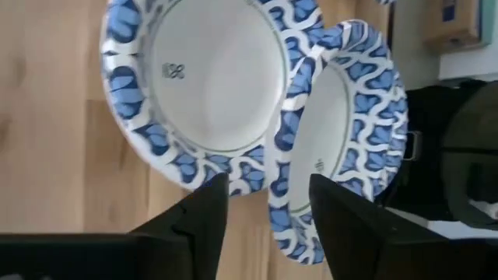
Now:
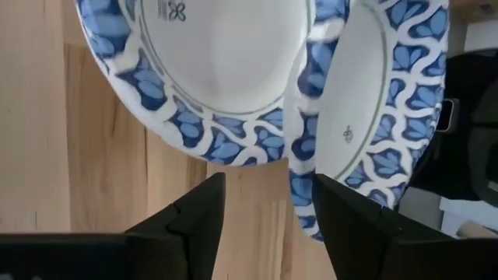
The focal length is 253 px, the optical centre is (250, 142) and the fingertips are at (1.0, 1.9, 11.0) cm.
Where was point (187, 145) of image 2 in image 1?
[185, 181]
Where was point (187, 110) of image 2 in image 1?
[185, 152]
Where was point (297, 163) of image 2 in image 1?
[274, 199]
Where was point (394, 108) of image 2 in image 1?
[357, 143]
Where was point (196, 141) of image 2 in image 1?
[192, 178]
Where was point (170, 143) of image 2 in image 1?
[171, 180]
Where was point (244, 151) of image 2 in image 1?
[231, 184]
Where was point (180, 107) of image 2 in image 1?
[180, 151]
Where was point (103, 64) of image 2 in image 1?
[121, 121]
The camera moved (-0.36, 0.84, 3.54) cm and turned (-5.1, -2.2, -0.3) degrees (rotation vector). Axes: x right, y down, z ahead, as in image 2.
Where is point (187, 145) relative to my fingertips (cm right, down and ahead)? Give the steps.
Match in image 1: (185, 181)
Lens distortion: small
Corrected for the turn = (185, 181) rotated by (5.1, 2.2, 0.3) degrees = (196, 158)
Parallax in y = 158 - 145 = 13 px
Pixels from centre = 158 - 142 = 16 px
Depth = (focal length * move down - pixels from centre * move ahead) / parallax = (253 * 0.84 - 16 * 3.54) / 13 = (212.52 - 56.64) / 13 = 155.88 / 13 = 12.0 cm
Right of the camera = (x - centre x) * depth / focal length = (187 - 250) * 12.0 / 253 = -3.0 cm
Down from the camera = (y - centre y) * depth / focal length = (145 - 142) * 12.0 / 253 = 0.1 cm
Offset = (right, down, depth) - fingertips = (-3.0, 0.1, 12.0) - (1.0, 1.9, 11.0) = (-4.0, -1.8, 1.0) cm
Would the fingertips close on that exact spot? no
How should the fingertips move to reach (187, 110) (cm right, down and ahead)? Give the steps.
Match in image 1: (185, 152)
Lens distortion: small
Corrected for the turn = (185, 152) rotated by (5.1, 2.2, 0.3) degrees = (195, 129)
Parallax in y = 129 - 110 = 19 px
Pixels from centre = 129 - 142 = -13 px
Depth = (focal length * move down - pixels from centre * move ahead) / parallax = (253 * 0.84 - (-13) * 3.54) / 19 = (212.52 - (-46.02)) / 19 = 258.54 / 19 = 13.6 cm
Right of the camera = (x - centre x) * depth / focal length = (187 - 250) * 13.6 / 253 = -3.4 cm
Down from the camera = (y - centre y) * depth / focal length = (110 - 142) * 13.6 / 253 = -1.7 cm
Offset = (right, down, depth) - fingertips = (-3.4, -1.7, 13.6) - (1.0, 1.9, 11.0) = (-4.4, -3.6, 2.6) cm
Would the fingertips close on that exact spot? no
